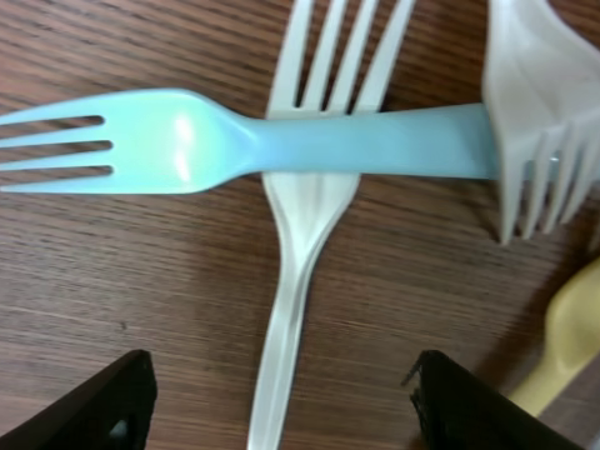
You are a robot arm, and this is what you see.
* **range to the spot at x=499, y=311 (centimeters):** 13
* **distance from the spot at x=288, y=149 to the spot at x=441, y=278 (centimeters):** 6
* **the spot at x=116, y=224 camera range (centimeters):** 11
